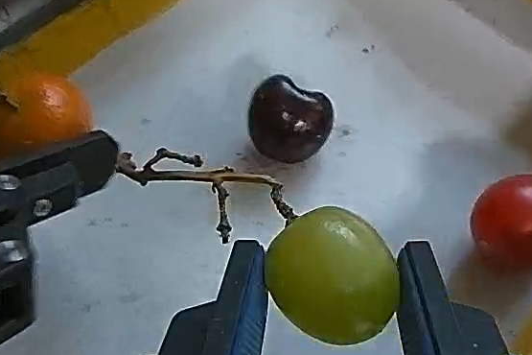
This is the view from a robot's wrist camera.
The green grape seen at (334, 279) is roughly 0.028 meters across.
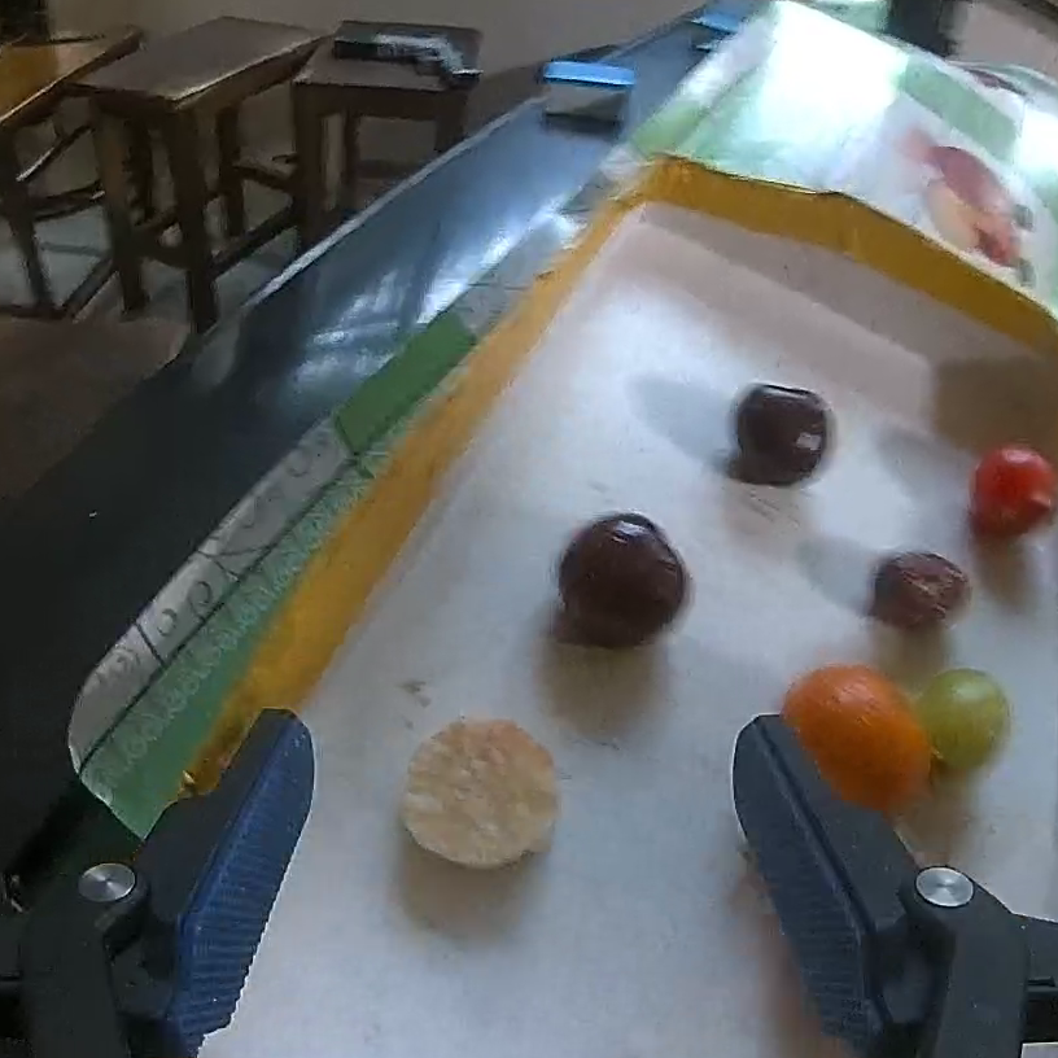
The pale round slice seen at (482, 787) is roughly 0.029 meters across.
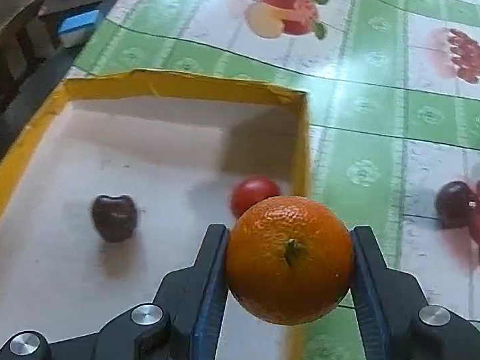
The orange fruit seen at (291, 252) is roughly 0.033 meters across.
